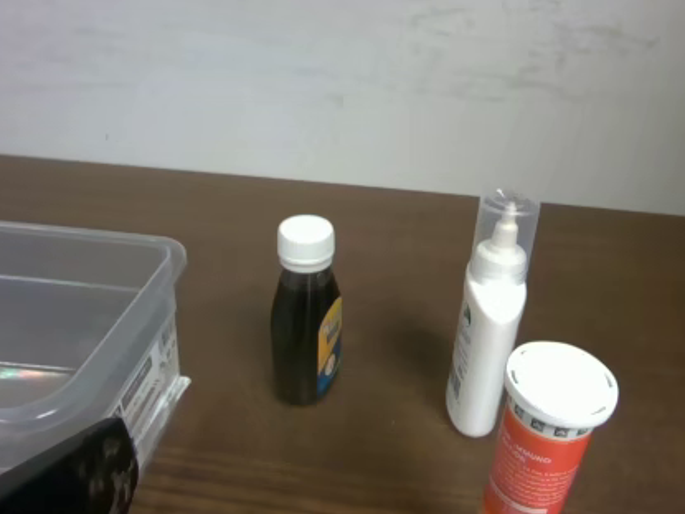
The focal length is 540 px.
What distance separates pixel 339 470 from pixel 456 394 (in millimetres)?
78

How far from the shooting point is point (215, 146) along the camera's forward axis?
24.86 inches

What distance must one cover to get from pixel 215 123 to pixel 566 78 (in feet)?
1.272

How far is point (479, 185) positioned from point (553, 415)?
0.490m

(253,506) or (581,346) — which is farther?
(581,346)

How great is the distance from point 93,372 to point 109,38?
1.585ft

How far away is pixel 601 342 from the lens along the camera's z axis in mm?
386

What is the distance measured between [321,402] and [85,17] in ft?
1.612

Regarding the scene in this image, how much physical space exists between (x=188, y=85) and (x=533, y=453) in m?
0.553

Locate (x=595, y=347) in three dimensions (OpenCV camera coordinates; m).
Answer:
(0.188, 0.068, 0.382)

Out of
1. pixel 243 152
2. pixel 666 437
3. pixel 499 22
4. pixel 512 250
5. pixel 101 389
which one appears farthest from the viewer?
pixel 243 152

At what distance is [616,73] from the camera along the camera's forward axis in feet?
1.733

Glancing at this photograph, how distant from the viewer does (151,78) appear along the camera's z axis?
0.602 meters

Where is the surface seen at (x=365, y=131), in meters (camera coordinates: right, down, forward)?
(0.027, -0.141, 0.600)

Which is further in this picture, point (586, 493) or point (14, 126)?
point (14, 126)

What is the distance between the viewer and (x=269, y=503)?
0.896ft

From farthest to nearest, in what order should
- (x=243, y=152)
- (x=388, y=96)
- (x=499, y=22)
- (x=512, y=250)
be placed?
(x=243, y=152), (x=388, y=96), (x=499, y=22), (x=512, y=250)

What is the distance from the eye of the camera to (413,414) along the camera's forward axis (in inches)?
12.82

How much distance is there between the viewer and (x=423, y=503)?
0.897 ft

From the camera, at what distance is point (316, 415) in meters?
0.324

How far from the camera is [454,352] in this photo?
299mm

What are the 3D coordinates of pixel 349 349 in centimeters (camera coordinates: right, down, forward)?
(0.6, 6.4, 37.5)

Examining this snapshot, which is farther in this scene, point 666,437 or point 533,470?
point 666,437
